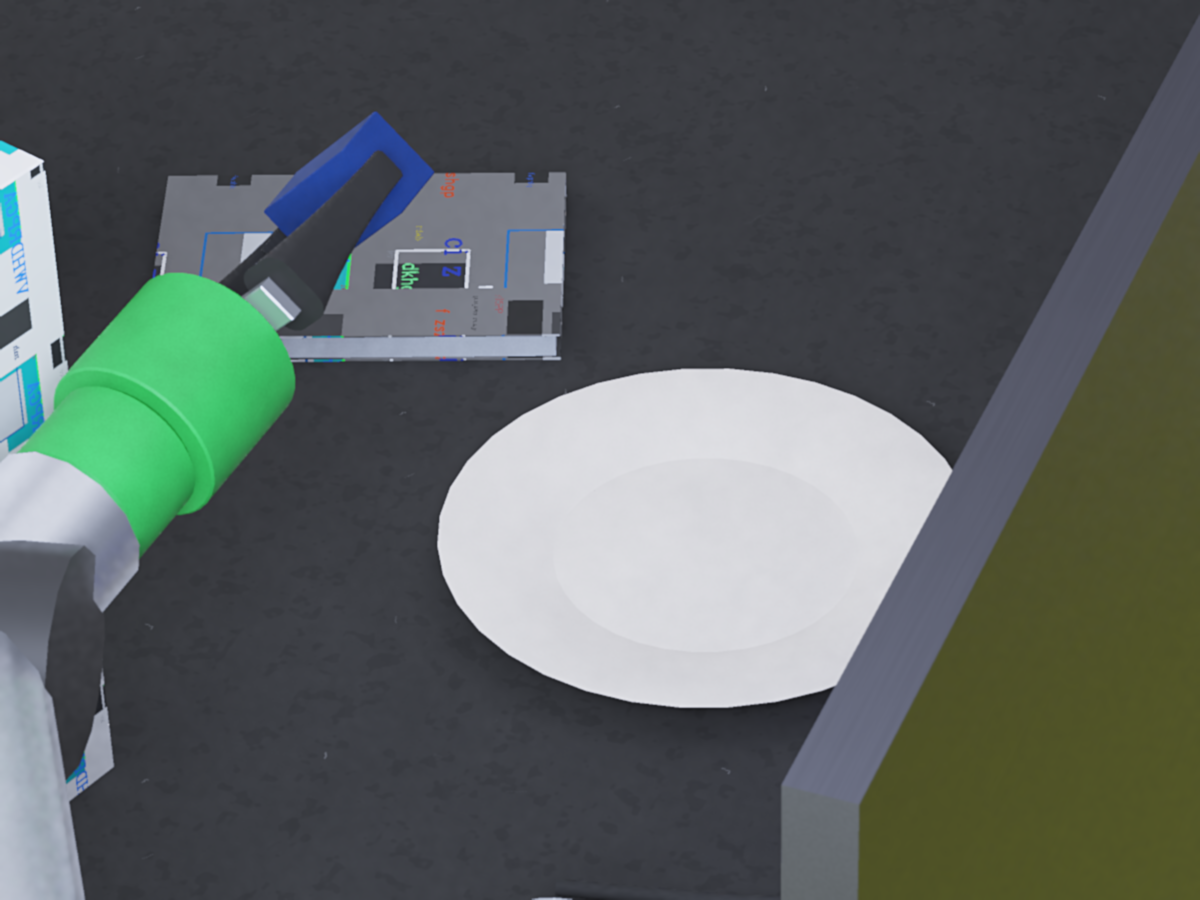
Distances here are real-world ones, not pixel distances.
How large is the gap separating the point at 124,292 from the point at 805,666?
40.2 cm

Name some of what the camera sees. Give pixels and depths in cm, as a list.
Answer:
- book (408, 276): 204.6 cm

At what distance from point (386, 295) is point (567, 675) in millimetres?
270

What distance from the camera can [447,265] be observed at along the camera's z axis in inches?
80.77

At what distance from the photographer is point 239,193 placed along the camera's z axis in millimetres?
2099

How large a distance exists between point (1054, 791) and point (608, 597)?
1.831ft

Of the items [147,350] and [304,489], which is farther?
[304,489]

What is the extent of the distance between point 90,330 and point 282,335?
91 mm

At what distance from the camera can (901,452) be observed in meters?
1.94

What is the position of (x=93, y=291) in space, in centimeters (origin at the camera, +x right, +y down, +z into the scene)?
(-22.5, -7.0, 206.5)

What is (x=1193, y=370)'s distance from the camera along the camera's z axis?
1403mm

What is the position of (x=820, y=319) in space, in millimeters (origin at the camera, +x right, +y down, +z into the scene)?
(97, -57, 2037)

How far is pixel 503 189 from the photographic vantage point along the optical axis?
2.10m

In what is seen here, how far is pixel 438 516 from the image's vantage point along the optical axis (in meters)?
1.94

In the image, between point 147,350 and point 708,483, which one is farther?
point 708,483

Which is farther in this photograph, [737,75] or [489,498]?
[737,75]

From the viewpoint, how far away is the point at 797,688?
182.1cm

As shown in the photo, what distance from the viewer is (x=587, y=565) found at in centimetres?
190.1
